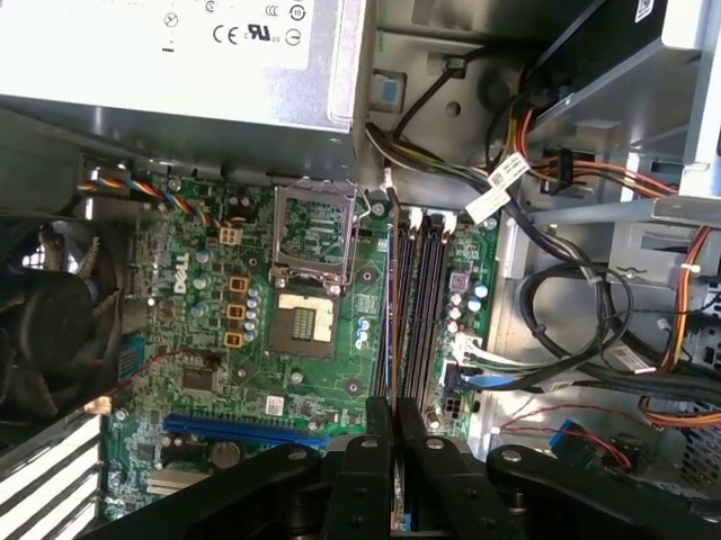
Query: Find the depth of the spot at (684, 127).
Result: I'd estimate 21.5 cm.
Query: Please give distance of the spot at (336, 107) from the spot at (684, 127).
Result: They're about 18.3 cm apart.
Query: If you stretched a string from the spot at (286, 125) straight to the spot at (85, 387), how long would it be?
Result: Approximately 17.5 cm.
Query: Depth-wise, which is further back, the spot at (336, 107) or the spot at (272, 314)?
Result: The spot at (272, 314), by depth.
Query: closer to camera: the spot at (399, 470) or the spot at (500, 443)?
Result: The spot at (399, 470), by the look of it.
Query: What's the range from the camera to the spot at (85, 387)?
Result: Maybe 22.2 cm.
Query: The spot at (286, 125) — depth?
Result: Depth: 14.2 cm.
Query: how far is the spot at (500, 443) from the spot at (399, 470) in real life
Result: Looks like 20.9 cm.
